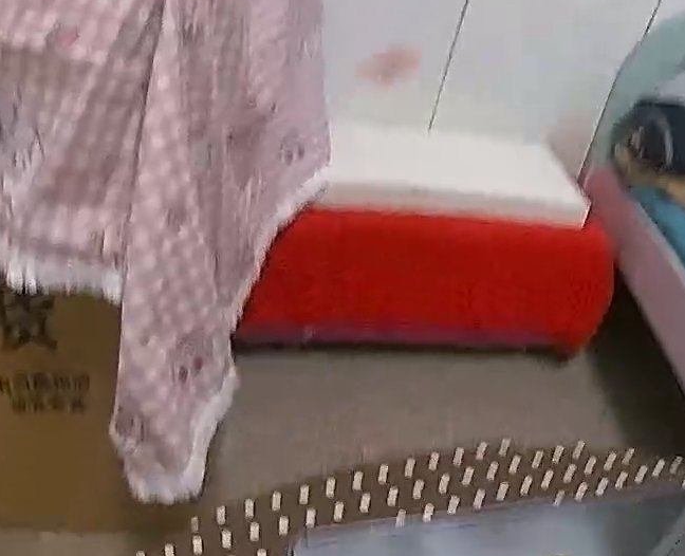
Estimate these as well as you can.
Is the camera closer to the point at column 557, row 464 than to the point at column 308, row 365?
Yes.
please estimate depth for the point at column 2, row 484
94.1 centimeters.
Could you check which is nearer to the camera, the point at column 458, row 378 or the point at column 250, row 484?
The point at column 250, row 484.
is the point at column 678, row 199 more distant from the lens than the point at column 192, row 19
Yes.
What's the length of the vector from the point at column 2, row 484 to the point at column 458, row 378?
91.9 centimeters.
